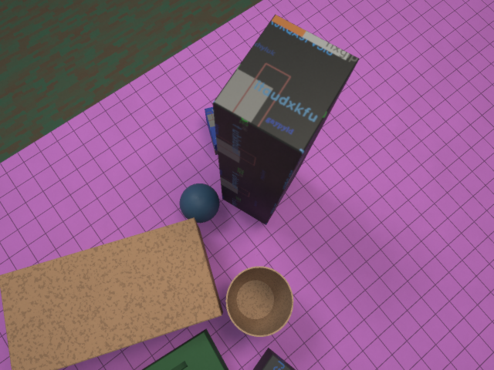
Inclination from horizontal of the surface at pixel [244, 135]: 90°
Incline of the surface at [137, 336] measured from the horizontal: 0°
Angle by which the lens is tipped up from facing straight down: 16°
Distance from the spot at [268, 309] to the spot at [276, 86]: 26cm
